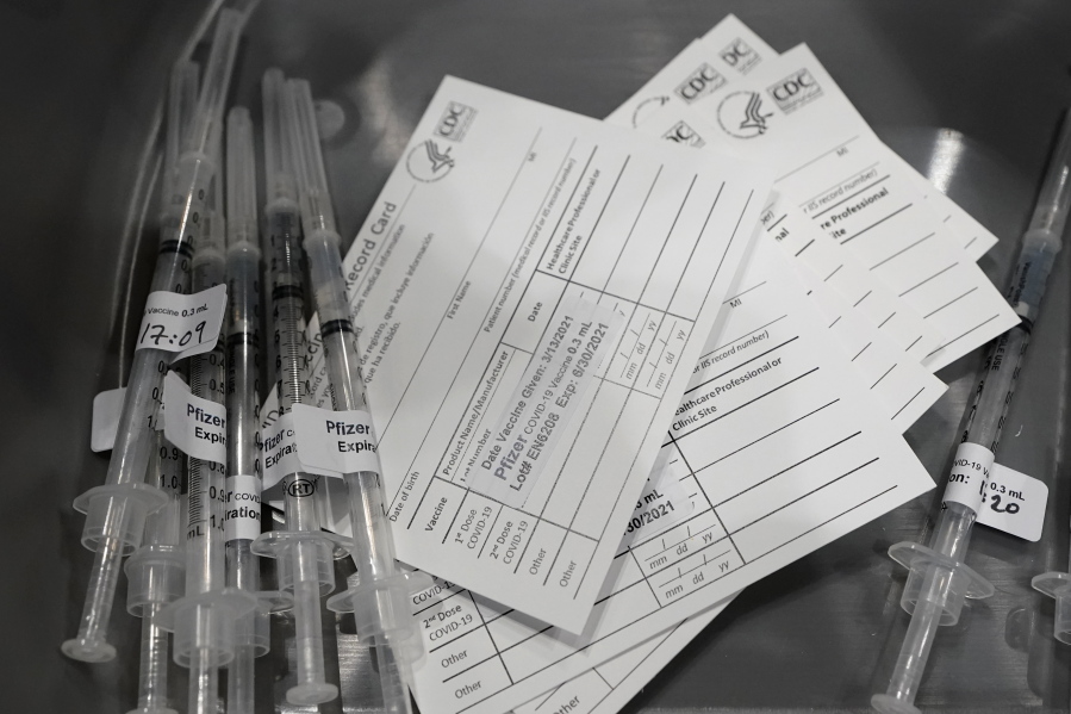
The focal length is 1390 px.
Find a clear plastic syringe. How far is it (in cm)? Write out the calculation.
Location: (151, 367)
Edge pixels: (85, 658), (228, 10)
Apparent size = √((228 − 85)² + (658 − 10)²) = 664 px
Actual size ≈ 12.9 cm
Distance = focal length × actual size / apparent size = 1390 × 12.9 / 664 = 27.0 cm
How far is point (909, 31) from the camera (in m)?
0.340
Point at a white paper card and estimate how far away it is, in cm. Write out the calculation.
Location: (503, 311)
Edge pixels: (479, 588), (579, 116)
Apparent size = √((579 − 479)² + (588 − 116)²) = 482 px
Actual size ≈ 10.3 cm
Distance = focal length × actual size / apparent size = 1390 × 10.3 / 482 = 29.7 cm
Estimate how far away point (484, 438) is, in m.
0.282
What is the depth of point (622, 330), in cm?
29.1
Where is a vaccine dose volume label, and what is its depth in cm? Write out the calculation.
Location: (182, 322)
Edge pixels: (137, 336), (225, 306)
Apparent size = √((225 − 137)² + (336 − 306)²) = 93 px
Actual size ≈ 1.9 cm
Distance = focal length × actual size / apparent size = 1390 × 1.9 / 93 = 28.4 cm
